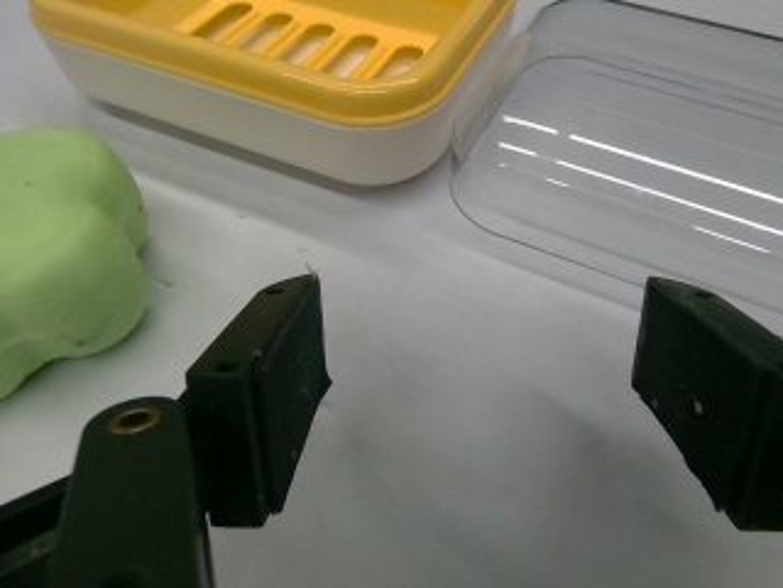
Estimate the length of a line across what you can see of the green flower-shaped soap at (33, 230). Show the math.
Actual span ≈ 5.2 cm
Edges: (33, 131), (33, 371)
Apparent span = 371 - 131 = 240 px
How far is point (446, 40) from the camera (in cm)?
13.7
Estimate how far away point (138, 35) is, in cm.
13.7
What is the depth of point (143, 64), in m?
0.141
